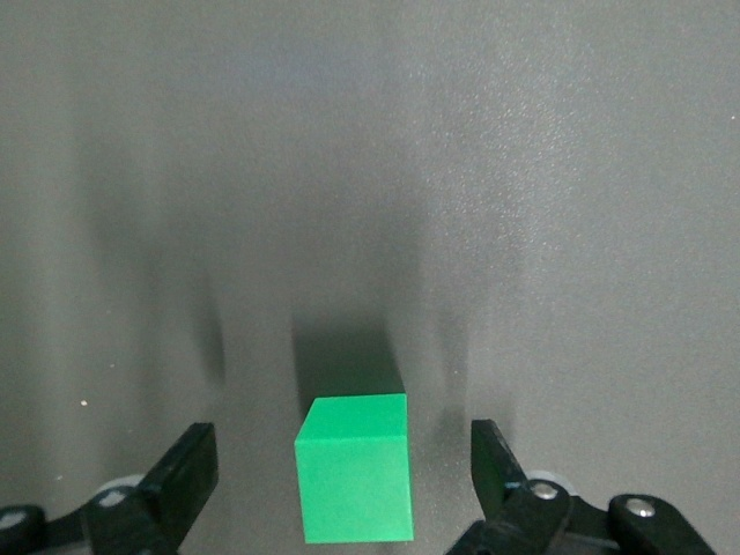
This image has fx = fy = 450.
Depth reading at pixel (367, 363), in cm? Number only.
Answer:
16.6
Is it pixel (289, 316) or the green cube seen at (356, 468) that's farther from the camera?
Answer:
pixel (289, 316)
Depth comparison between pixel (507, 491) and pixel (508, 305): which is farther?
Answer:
pixel (508, 305)
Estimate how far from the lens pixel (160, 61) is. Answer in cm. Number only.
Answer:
15.6
